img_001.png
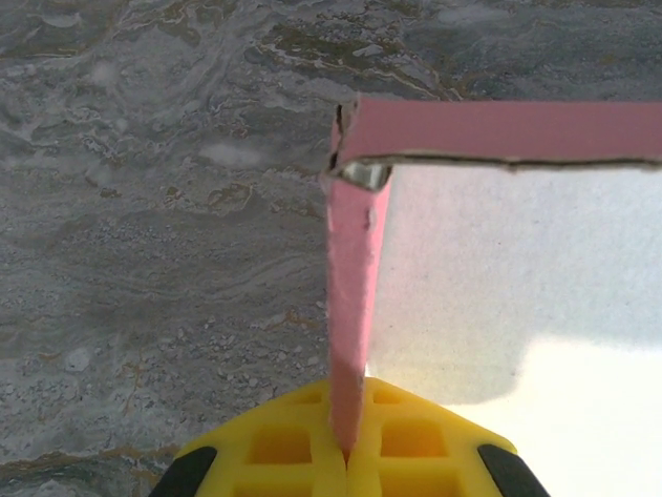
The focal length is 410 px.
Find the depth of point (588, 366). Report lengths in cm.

8.2 centimetres

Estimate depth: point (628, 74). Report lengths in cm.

20.0 centimetres

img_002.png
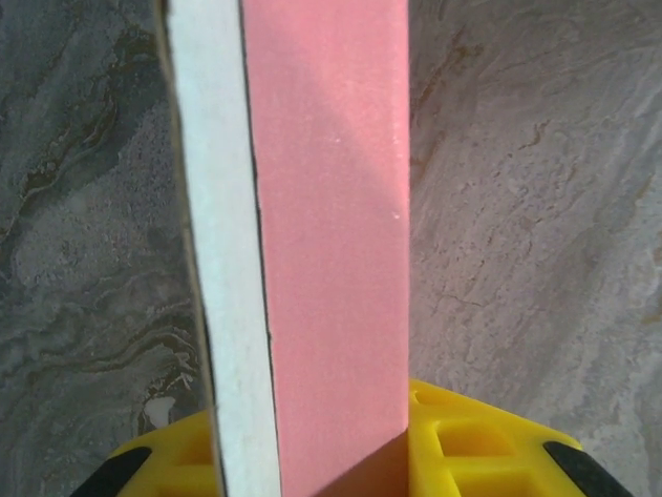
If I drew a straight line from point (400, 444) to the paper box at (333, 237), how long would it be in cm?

3.5 centimetres

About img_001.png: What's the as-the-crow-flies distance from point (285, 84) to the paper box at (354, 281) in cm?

20.0 centimetres

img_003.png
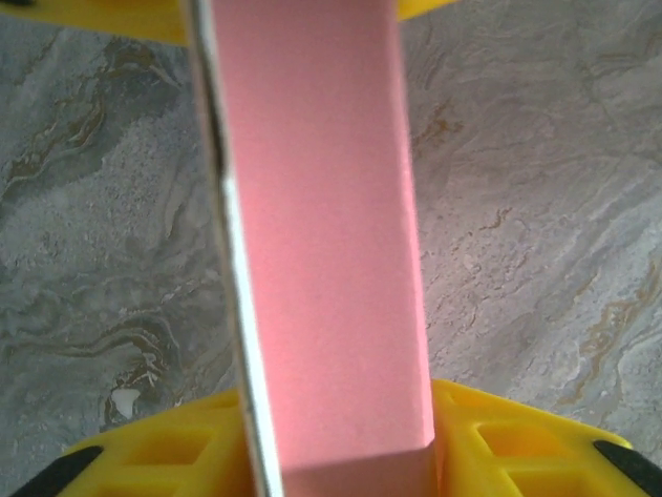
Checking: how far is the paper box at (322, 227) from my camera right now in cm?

5.9 centimetres

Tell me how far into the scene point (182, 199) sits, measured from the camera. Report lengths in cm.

22.3 centimetres

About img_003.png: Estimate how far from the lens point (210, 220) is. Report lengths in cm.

22.0 centimetres

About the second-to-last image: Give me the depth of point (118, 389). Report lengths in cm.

23.8 centimetres

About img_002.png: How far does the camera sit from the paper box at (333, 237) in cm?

5.4 centimetres

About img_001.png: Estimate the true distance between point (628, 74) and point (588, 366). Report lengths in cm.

18.8 centimetres

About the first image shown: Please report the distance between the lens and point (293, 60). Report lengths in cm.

23.3 centimetres

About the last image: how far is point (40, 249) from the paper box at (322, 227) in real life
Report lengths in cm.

26.3 centimetres

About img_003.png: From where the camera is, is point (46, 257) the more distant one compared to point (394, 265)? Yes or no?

yes

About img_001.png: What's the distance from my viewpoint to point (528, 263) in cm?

7.1 centimetres

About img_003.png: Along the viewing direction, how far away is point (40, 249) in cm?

25.3 centimetres

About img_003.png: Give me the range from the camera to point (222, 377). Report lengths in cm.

23.3 centimetres

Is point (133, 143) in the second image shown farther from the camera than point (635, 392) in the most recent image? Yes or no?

yes

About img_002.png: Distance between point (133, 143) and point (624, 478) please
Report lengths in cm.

28.6 centimetres

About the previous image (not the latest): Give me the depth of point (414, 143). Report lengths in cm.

18.7 centimetres

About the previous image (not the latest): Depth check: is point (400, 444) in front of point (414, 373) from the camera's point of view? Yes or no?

yes

